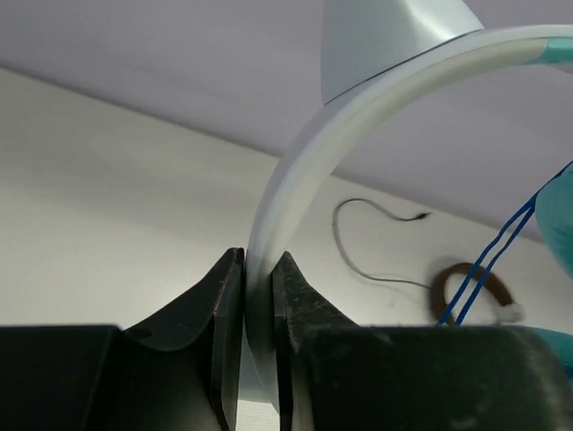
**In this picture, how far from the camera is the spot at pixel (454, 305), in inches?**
24.5 in

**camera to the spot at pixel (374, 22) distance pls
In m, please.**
0.112 m

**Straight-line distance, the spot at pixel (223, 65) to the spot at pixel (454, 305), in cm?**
48.0 cm

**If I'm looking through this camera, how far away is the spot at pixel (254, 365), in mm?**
128 mm

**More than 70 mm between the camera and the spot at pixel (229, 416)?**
yes

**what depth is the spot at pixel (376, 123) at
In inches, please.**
4.5 in

